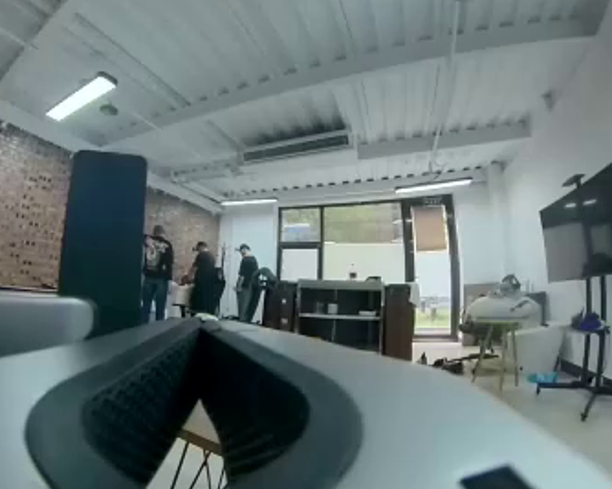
**Question:** What's the spatial distance between the point at (180, 180) and the point at (308, 158), in feet?
**Answer:** 7.8

**Question:** Is the point at (103, 41) nearer to the point the photo was taken from than the point at (413, 147)? (Y/N)
**Answer:** Y

**Question:** Is it the case that the point at (308, 158) is closer to the camera than the point at (180, 180)? (Y/N)
**Answer:** Y

**Question:** What's the camera's distance to the point at (305, 303), in feet?
**Answer:** 8.6

